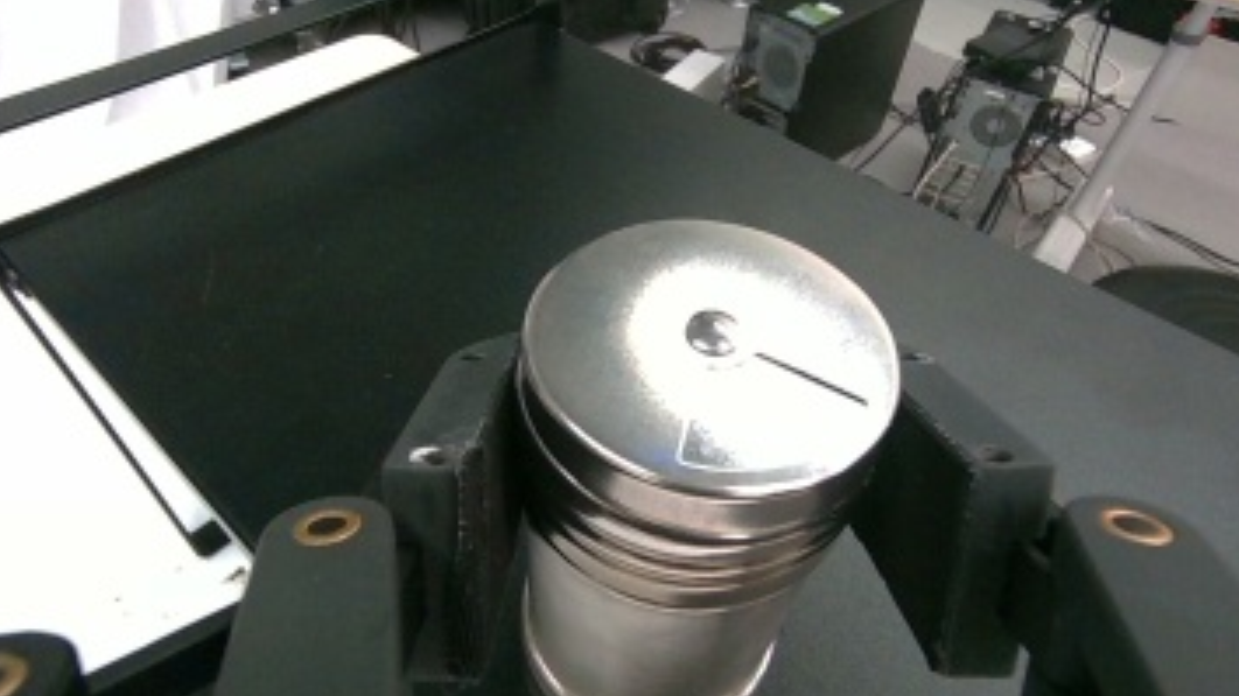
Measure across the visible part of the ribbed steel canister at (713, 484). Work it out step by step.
Actual span: about 2.8 cm
Endpoints: (537, 484), (855, 484)
Span in pixels = 855 - 537 = 318 px
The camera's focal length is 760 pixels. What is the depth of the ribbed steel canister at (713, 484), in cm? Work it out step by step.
Depth = focal length * actual span / span in pixels = 760 * 2.8 / 318 = 6.7 cm
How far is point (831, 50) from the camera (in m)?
1.436
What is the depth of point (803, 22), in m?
1.410
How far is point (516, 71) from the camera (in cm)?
27.9
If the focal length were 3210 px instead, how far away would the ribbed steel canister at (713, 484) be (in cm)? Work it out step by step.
Depth = focal length * actual span / span in pixels = 3210 * 2.8 / 318 = 28.3 cm
